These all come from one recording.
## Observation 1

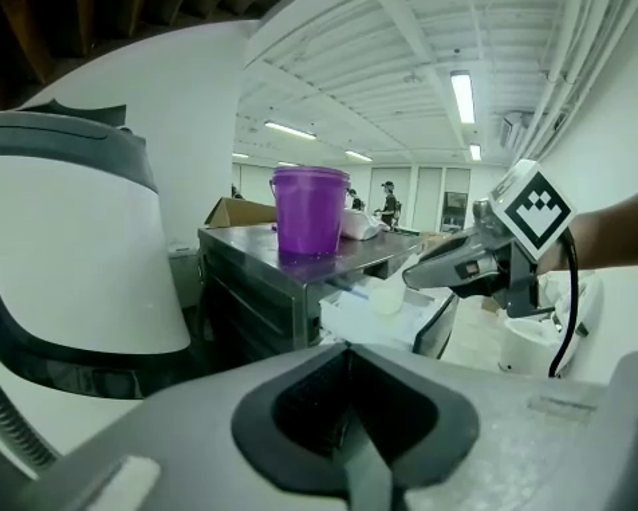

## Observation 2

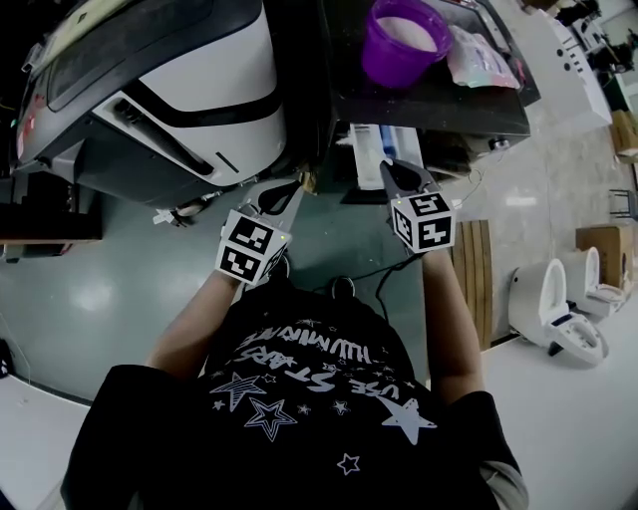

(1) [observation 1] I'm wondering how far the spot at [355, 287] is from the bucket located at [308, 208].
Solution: roughly 17.1 cm
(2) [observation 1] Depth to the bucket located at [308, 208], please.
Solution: roughly 37.4 cm
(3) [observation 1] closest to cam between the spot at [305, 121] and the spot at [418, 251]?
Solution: the spot at [418, 251]
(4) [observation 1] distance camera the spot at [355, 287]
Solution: roughly 36.4 cm
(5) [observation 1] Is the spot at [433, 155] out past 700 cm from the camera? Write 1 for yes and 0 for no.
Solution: 0
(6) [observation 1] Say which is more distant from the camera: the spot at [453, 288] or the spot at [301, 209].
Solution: the spot at [301, 209]
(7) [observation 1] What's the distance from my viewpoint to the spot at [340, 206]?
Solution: roughly 40.9 cm
